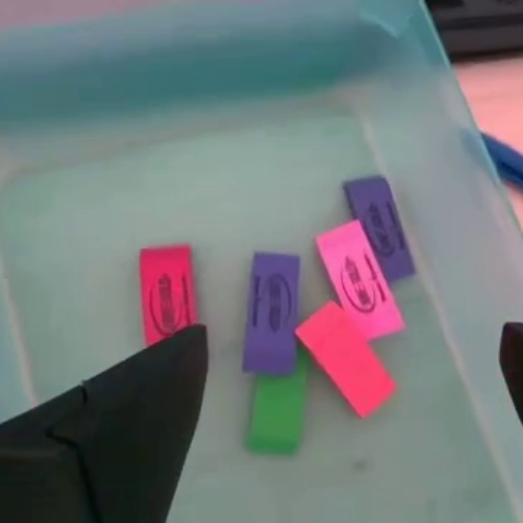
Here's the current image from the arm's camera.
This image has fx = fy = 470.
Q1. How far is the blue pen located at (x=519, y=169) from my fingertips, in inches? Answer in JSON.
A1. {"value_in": 6.6}

